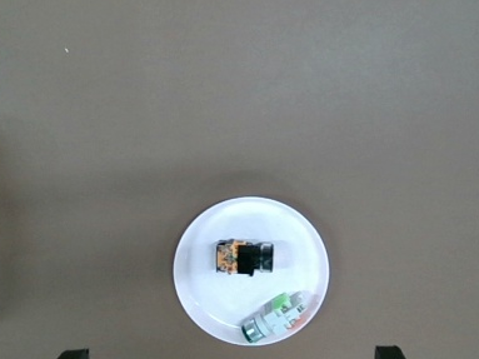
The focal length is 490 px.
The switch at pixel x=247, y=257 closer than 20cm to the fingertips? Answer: no
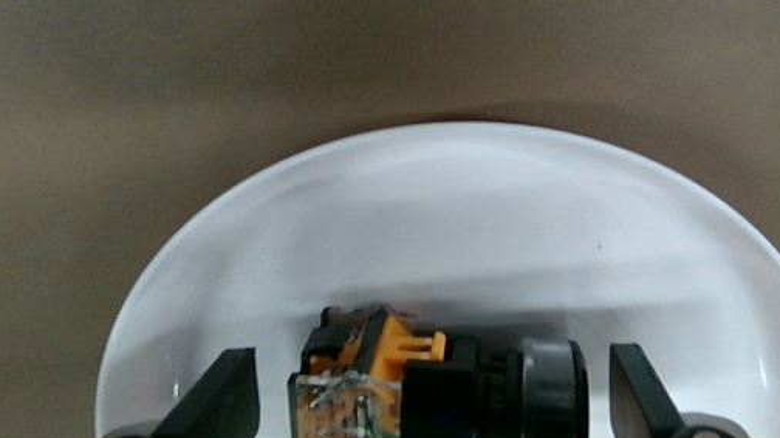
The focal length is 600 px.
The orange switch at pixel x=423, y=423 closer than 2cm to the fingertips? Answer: no
